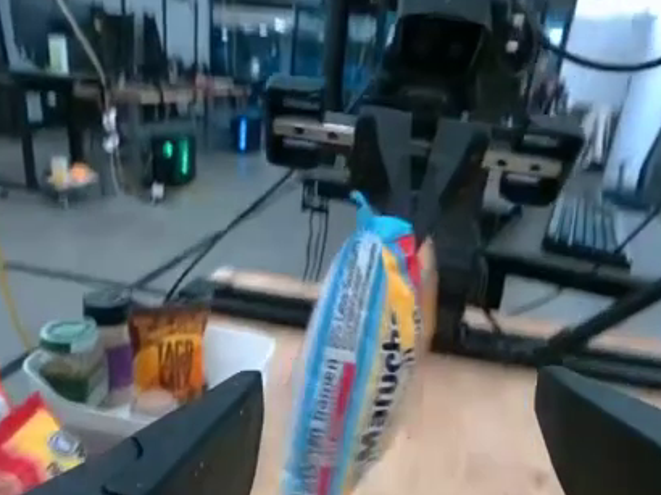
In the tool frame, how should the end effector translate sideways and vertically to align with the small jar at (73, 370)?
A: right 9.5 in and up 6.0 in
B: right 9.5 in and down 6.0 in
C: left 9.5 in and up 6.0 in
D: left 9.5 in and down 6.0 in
D
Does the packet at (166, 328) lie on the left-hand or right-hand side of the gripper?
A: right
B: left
B
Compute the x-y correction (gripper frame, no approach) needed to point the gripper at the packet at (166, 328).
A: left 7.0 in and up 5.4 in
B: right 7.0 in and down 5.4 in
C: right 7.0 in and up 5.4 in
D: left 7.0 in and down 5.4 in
D
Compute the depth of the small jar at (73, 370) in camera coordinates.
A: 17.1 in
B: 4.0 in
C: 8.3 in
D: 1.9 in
A
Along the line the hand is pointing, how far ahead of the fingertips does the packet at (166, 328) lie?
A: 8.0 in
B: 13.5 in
B
